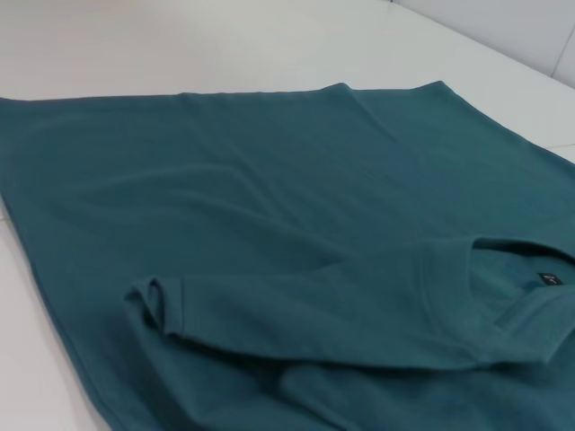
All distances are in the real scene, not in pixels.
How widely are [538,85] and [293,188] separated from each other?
0.59 metres

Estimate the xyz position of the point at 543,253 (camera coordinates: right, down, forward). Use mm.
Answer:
(196, 26, 416)

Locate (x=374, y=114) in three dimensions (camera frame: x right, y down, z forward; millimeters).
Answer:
(99, -113, 588)

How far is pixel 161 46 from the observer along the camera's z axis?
24.93 inches

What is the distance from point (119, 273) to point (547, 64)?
851mm

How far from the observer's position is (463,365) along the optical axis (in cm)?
29.6

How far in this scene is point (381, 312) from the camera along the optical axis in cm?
32.1

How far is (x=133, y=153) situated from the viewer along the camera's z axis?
41.8 cm

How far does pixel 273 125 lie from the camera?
51.2 centimetres

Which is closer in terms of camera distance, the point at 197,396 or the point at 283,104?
the point at 197,396

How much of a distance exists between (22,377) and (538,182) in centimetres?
46.4

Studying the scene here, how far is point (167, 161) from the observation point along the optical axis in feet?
1.38

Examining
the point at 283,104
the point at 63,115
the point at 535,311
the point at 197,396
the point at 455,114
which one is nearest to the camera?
the point at 197,396

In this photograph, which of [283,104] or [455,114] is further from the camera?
[455,114]

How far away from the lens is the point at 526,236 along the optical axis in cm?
43.1

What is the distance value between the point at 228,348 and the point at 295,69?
46.3 cm

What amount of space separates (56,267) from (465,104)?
54.0 centimetres

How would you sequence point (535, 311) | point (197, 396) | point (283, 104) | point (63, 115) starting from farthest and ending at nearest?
point (283, 104), point (63, 115), point (535, 311), point (197, 396)

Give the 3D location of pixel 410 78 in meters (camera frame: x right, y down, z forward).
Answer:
(0.171, -0.188, 0.733)

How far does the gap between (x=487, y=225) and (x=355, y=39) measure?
492 millimetres

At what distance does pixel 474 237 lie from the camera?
404 millimetres

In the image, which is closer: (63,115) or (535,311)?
(535,311)

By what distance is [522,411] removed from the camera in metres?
0.28
